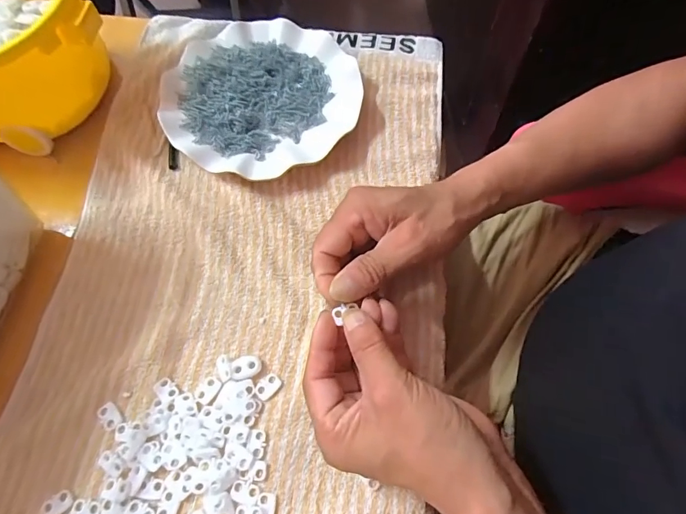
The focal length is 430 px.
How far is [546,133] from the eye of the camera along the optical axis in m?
0.327

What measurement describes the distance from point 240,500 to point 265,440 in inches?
1.47

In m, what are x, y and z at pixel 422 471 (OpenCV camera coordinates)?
(0.040, 0.108, 0.216)

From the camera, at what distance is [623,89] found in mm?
336

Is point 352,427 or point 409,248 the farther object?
point 409,248

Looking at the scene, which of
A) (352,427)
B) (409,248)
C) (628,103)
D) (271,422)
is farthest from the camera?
(628,103)

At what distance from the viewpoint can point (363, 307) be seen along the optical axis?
0.280 m

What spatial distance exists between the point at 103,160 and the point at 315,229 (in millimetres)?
212

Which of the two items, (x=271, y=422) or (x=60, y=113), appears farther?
(x=60, y=113)

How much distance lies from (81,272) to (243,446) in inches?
7.63

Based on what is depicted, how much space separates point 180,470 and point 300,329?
12.1 cm

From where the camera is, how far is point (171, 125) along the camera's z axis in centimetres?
38.3

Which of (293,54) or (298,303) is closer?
(298,303)

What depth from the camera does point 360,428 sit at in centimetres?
23.9

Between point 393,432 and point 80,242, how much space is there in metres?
0.297

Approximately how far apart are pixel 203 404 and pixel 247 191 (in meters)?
0.172

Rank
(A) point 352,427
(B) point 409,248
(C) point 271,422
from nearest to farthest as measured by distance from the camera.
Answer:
(A) point 352,427
(B) point 409,248
(C) point 271,422

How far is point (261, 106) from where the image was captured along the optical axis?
1.324 ft

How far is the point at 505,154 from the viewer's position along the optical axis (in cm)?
32.1

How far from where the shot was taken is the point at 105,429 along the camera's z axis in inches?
11.74

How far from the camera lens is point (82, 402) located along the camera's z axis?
30.6 cm

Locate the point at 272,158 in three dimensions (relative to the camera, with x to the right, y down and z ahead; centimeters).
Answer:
(-6.2, -8.7, 37.8)

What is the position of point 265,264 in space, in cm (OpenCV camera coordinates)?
(-6.3, 0.6, 34.7)
